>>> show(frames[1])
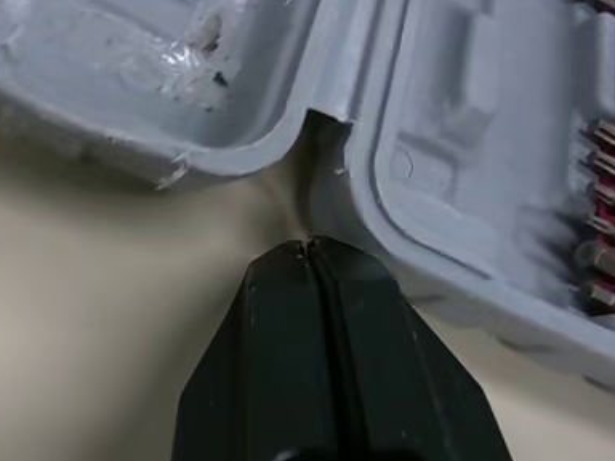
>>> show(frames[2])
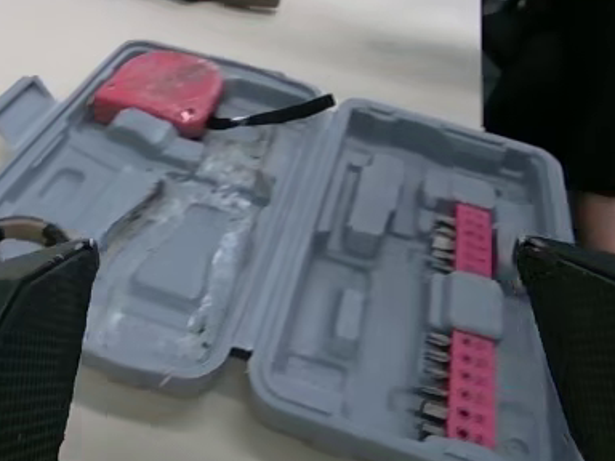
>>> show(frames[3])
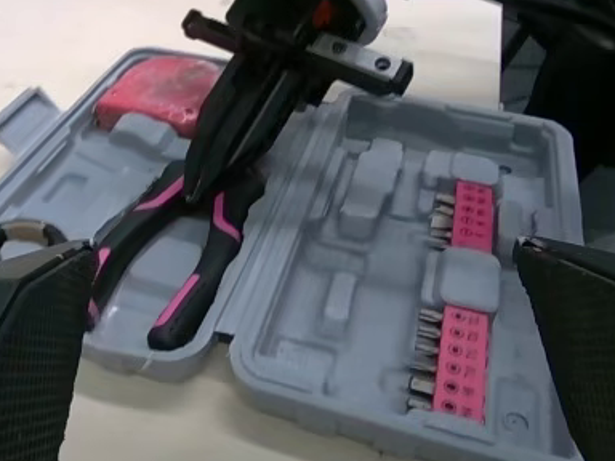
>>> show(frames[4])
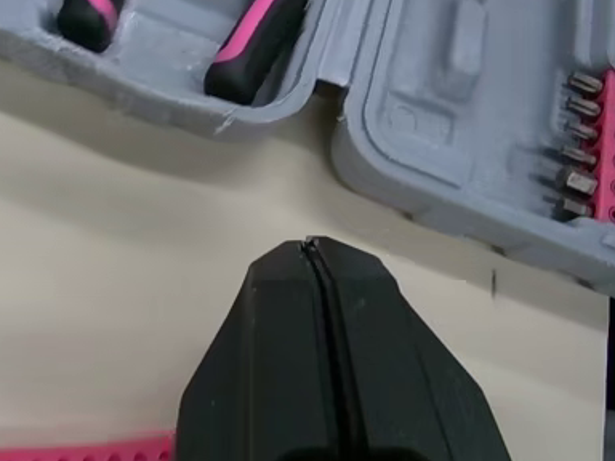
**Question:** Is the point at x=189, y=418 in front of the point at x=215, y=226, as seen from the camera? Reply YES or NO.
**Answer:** YES

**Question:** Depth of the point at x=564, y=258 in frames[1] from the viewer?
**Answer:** That's 0.134 meters.

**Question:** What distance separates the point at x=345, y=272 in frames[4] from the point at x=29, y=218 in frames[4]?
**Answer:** Approximately 0.090 meters.

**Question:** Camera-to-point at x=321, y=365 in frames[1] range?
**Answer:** Approximately 0.065 meters.

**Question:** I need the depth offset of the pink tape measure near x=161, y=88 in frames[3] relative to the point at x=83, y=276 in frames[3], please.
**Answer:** 0.240 meters.

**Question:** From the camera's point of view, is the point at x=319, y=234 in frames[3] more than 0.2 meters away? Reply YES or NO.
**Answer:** YES

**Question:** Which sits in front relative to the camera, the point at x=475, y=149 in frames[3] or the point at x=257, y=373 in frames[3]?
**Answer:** Looks like the point at x=257, y=373 in frames[3].

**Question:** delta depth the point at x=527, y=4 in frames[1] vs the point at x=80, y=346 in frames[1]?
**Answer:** Something like 0.059 meters.

